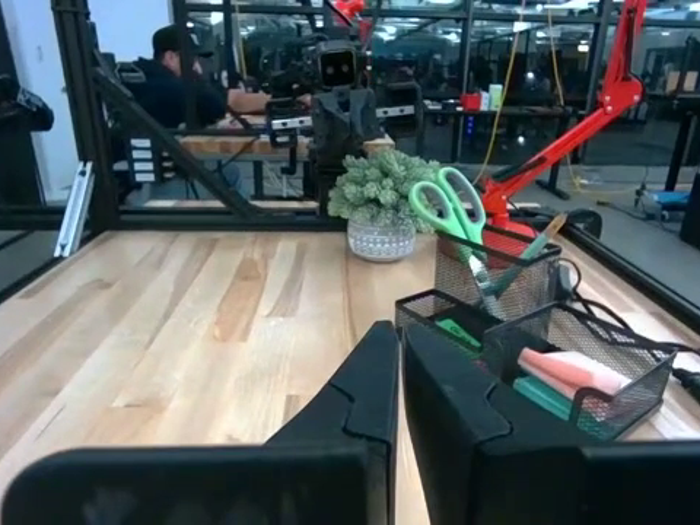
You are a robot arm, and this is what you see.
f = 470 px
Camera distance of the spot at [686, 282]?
265.0 centimetres.
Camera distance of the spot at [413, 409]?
9.5 centimetres.
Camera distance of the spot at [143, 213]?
79.4 centimetres.
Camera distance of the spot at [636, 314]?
50.3 centimetres.
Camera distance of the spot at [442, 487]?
7.7 centimetres.
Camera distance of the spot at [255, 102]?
190.2 centimetres.
